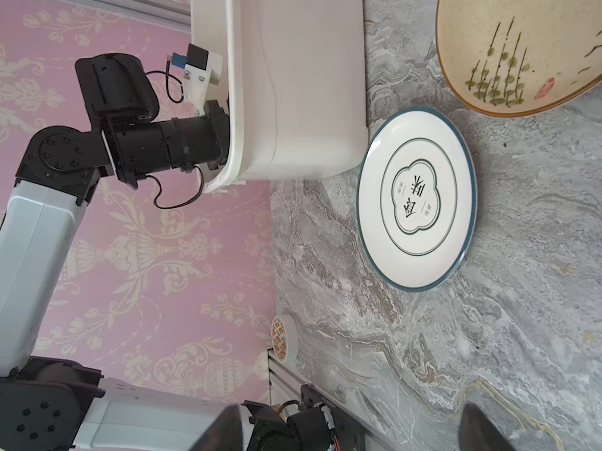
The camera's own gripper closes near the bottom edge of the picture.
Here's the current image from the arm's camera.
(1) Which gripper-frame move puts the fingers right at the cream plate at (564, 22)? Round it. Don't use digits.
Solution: fifteen centimetres right, eleven centimetres up and twenty-one centimetres forward
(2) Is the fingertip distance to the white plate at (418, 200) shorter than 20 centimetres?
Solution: no
